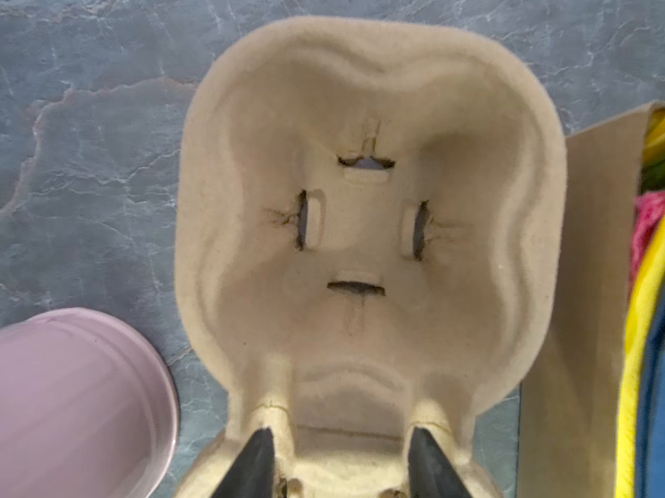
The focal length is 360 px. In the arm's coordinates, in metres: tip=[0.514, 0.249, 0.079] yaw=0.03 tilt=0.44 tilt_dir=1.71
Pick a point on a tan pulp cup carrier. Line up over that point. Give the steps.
Tan pulp cup carrier: at (372, 174)
Spot straight below the gripper: (336, 450)
Error right in the picture ≈ 0.011 m
Error up in the picture ≈ 0.074 m
Picture right, in the arm's axes = (cos(yaw), sin(yaw)) = (cos(0.03), sin(0.03)) = (1.000, 0.030)
Picture up, in the arm's axes = (-sin(yaw), cos(yaw)) = (-0.030, 1.000)
Move = error right · picture right + error up · picture up = 0.011 · (1.000, 0.030) + 0.074 · (-0.030, 1.000) = (0.009, 0.074) m
Target = tip + move = (0.514, 0.249) + (0.009, 0.074) = (0.523, 0.323) m
Distance to move = √(0.009² + 0.074²) = 0.075 m
Lined up to begin with (within 0.02 m)? 0.075 ≥ 0.02, so no
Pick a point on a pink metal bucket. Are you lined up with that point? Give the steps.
Pink metal bucket: at (0, 444)
Spot straight below the gripper: (336, 450)
Error right in the picture ≈ -0.086 m
Error up in the picture ≈ 0.003 m
Picture right, in the arm's axes = (cos(yaw), sin(yaw)) = (cos(0.03), sin(0.03)) = (1.000, 0.030)
Picture up, in the arm's axes = (-sin(yaw), cos(yaw)) = (-0.030, 1.000)
Move = error right · picture right + error up · picture up = -0.086 · (1.000, 0.030) + 0.003 · (-0.030, 1.000) = (-0.086, 0.000) m
Target = tip + move = (0.514, 0.249) + (-0.086, 0.000) = (0.428, 0.249) m
Distance to move = √((-0.086)² + 0.000²) = 0.086 m
Lined up (within 0.02 m)? 0.086 ≥ 0.02, so no
